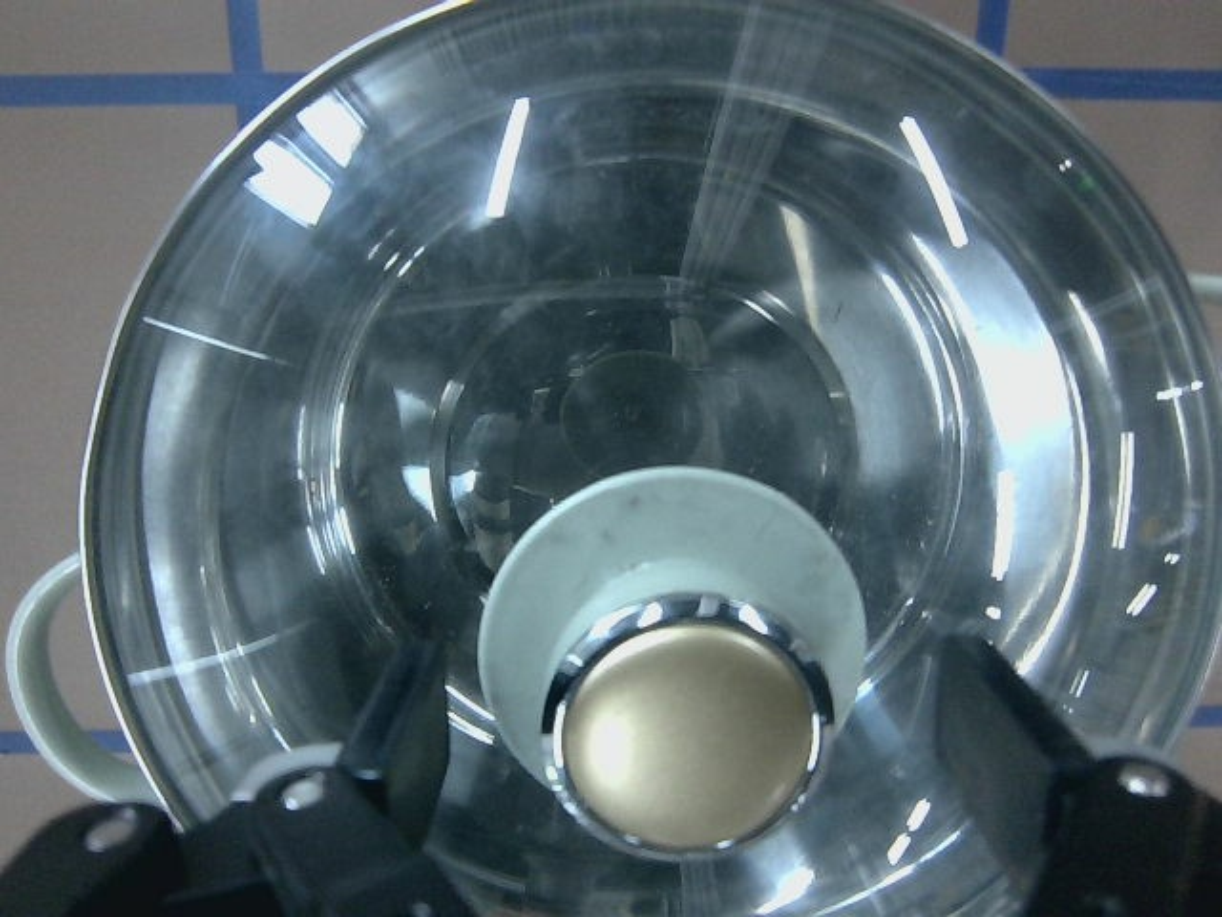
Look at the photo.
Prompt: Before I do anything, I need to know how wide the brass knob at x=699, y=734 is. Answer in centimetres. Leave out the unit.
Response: 3.9

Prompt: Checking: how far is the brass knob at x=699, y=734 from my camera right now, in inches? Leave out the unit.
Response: 5.4

